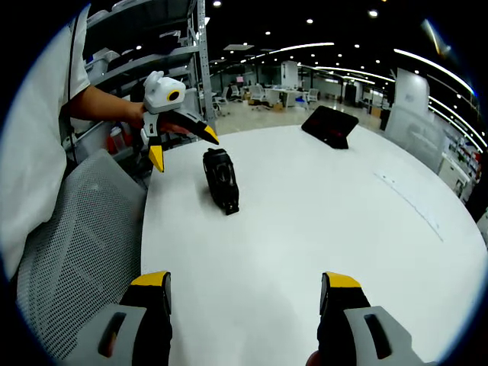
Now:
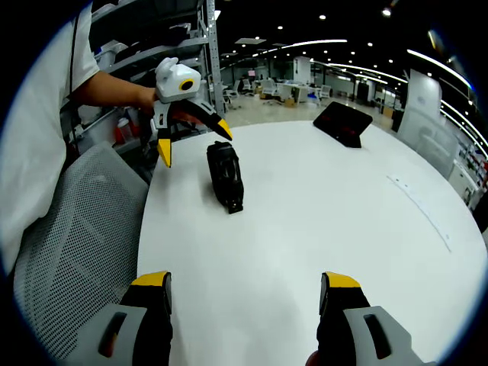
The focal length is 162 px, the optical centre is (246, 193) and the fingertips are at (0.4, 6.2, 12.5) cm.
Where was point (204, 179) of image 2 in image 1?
[200, 184]
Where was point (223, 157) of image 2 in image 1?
[218, 162]
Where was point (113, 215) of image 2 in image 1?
[113, 221]
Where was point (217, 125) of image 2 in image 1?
[206, 133]
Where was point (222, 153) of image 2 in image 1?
[218, 159]
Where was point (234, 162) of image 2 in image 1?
[229, 166]
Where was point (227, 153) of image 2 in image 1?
[223, 159]
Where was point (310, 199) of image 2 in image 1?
[302, 199]
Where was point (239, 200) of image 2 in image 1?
[235, 202]
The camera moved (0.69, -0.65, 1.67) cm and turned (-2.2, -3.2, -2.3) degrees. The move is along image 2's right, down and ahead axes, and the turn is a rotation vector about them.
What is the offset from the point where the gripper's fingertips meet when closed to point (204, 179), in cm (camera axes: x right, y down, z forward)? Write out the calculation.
Same point in image 1: (200, 184)
Lens distortion: small
Corrected for the turn = (200, 184) rotated by (2.2, 3.2, 2.3) degrees = (210, 176)
Parallax in x = 210 - 204 = 6 px, too small to triangulate
Depth by eye ≈ 32.0 cm
Right of the camera ≈ -8.5 cm
Down from the camera ≈ -2.9 cm
From the fingertips = (right, down, depth) - fingertips = (-8.5, -2.9, 32.0) - (0.4, 6.2, 12.5) = (-8.9, -9.1, 19.5) cm
Between the fingers? no
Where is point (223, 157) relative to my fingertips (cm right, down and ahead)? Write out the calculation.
Same point in image 1: (218, 162)
Lens distortion: small
Corrected for the turn = (218, 162) rotated by (2.2, 3.2, 2.3) degrees = (228, 155)
Parallax in x = 228 - 223 = 5 px, too small to triangulate
Depth by eye ≈ 23.0 cm
Right of the camera ≈ -3.4 cm
Down from the camera ≈ -5.3 cm
From the fingertips = (right, down, depth) - fingertips = (-3.4, -5.3, 23.0) - (0.4, 6.2, 12.5) = (-3.8, -11.5, 10.5) cm
Between the fingers? no
